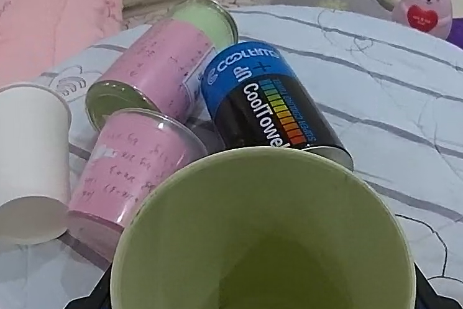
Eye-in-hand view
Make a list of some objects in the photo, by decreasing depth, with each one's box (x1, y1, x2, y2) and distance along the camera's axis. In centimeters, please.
1. pink cylindrical container: [86, 1, 237, 129], 23.5 cm
2. black and blue can: [201, 40, 353, 170], 21.1 cm
3. pink cylindrical container: [68, 108, 206, 261], 19.0 cm

